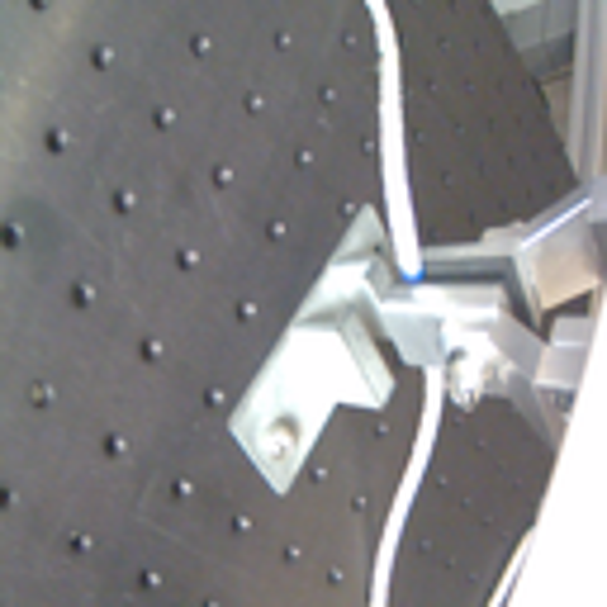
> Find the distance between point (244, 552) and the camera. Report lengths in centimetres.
Approximately 16.9 centimetres.
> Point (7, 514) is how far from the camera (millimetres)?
124 millimetres.
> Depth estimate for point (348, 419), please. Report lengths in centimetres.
It's about 19.8 centimetres away.
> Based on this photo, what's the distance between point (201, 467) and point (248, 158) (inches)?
roughly 3.2 inches
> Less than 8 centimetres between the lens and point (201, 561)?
no
